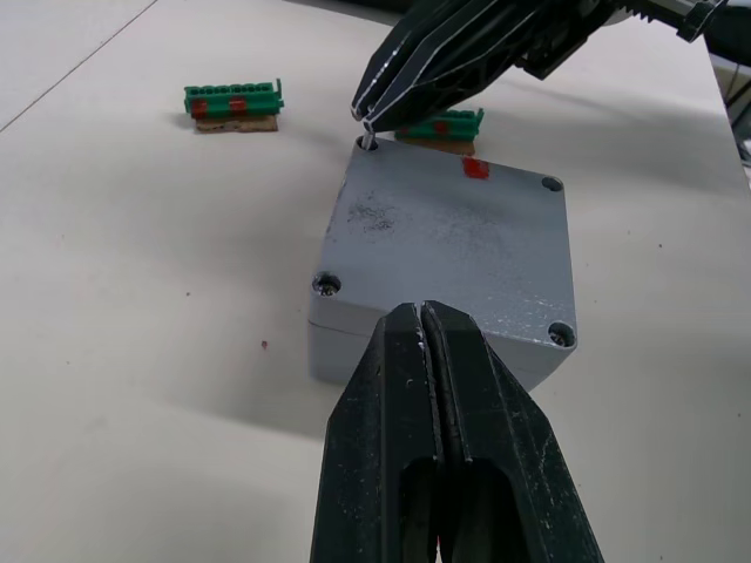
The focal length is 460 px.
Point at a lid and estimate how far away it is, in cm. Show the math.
Position in the image: (452, 241)
Opposite edges: (326, 233), (568, 252)
Size in pixels = √((568 − 326)² + (252 − 233)²) = 243 px
Actual size ≈ 7.0 cm
Depth = focal length × actual size ÷ size in pixels = 460 × 7.0 ÷ 243 = 13.3 cm
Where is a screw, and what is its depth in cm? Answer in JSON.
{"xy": [369, 138], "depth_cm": 14.3}
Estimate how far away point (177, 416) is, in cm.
13.6
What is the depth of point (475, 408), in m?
0.061
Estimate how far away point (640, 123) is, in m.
0.268
